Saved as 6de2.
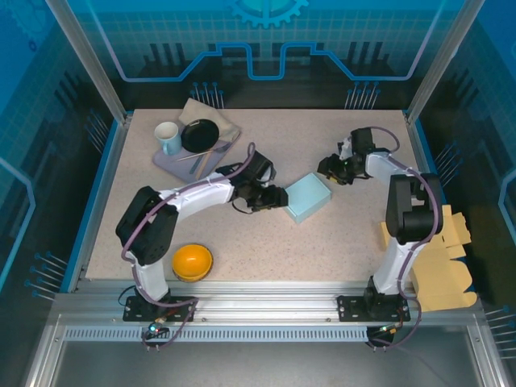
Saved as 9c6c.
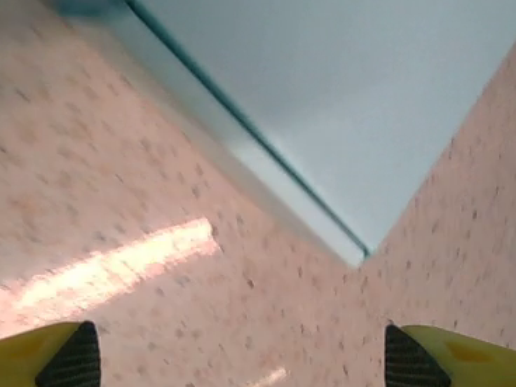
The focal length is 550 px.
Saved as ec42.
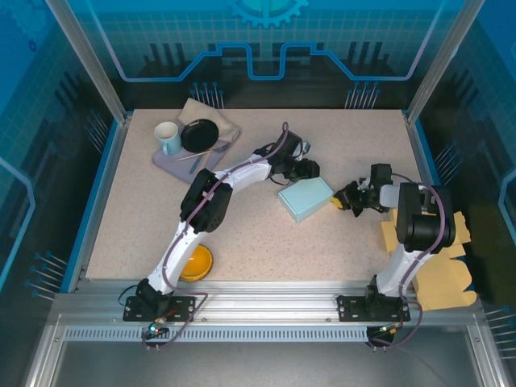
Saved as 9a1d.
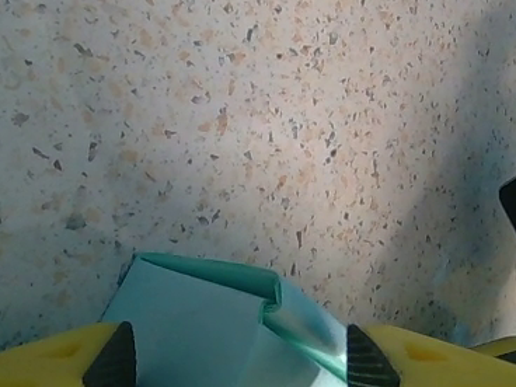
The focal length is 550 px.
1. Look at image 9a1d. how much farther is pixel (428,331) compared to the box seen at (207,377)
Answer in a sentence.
Pixel (428,331) is farther from the camera than the box seen at (207,377) by 12.2 centimetres.
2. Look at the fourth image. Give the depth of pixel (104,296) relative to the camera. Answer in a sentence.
The camera is separated from pixel (104,296) by 11.2 centimetres.
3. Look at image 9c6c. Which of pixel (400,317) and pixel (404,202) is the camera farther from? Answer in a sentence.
As for pixel (400,317) and pixel (404,202), the farther away is pixel (400,317).
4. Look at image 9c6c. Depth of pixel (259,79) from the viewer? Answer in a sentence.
The camera sees pixel (259,79) at a depth of 12.6 centimetres.
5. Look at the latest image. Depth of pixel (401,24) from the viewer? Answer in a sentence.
From where the picture was taken, pixel (401,24) is about 18.3 centimetres away.
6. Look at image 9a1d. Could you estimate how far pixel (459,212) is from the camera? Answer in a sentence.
As far as I can tell, pixel (459,212) is 22.2 centimetres from the camera.
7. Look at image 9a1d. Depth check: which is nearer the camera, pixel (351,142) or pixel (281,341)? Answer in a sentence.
Of pixel (351,142) and pixel (281,341), the one in front from the camera's view is pixel (281,341).
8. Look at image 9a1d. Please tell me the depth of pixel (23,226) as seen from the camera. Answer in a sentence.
Pixel (23,226) is at a depth of 9.9 centimetres.
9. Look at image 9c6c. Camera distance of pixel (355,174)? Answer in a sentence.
The distance from the camera to pixel (355,174) comes out to 15.1 centimetres.
